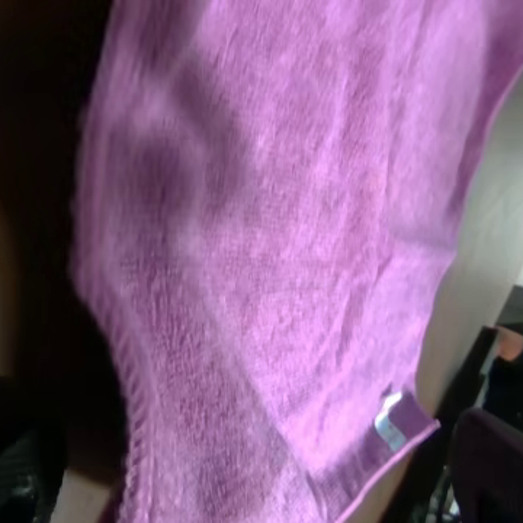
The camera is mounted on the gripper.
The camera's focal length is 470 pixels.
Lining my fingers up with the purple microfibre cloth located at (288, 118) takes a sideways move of 11 millimetres to the right.
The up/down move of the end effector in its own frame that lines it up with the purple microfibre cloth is 50 millimetres up.
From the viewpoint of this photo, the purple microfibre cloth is 133 millimetres away.
